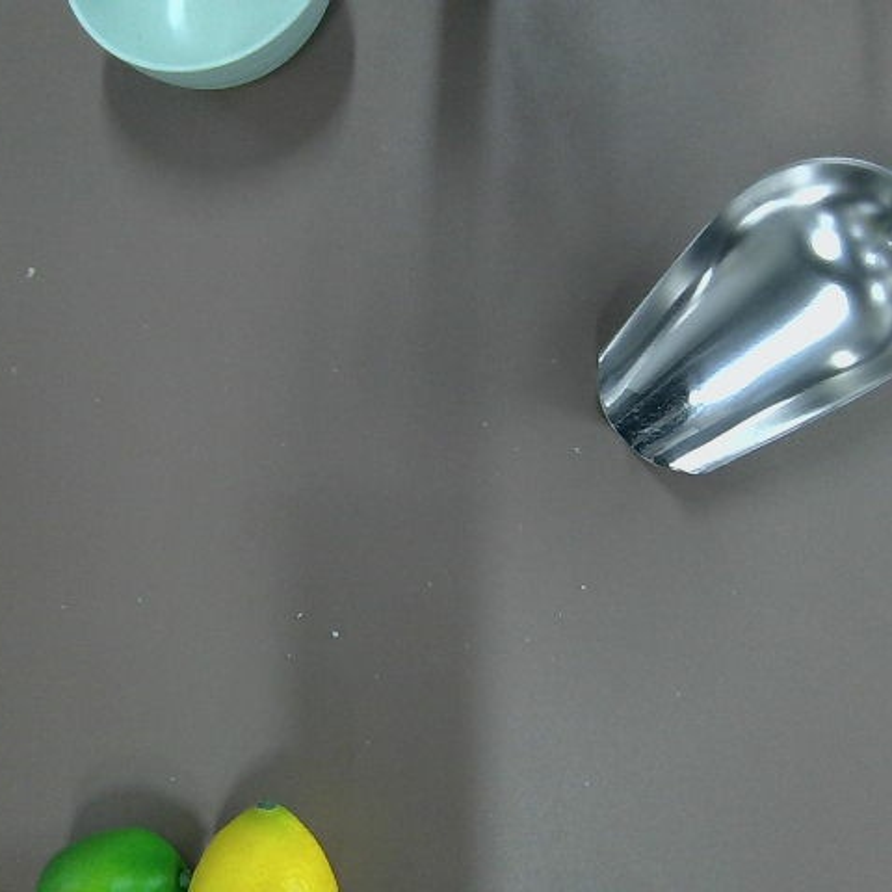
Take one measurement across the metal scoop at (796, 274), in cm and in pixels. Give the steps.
Real size ≈ 9.7 cm
Endpoints: (749, 188), (862, 393)
Size in the image = sqrt((862 - 749)^2 + (393 - 188)^2) = 234 px
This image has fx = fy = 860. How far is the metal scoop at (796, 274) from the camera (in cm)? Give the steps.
Depth = focal length * real size / size in the image = 860 * 9.7 / 234 = 35.6 cm
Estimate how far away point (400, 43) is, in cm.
42.8
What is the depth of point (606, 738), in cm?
38.4
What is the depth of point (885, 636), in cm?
36.9
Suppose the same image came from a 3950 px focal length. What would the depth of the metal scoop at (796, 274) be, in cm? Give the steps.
Depth = focal length * real size / size in the image = 3950 * 9.7 / 234 = 163.7 cm
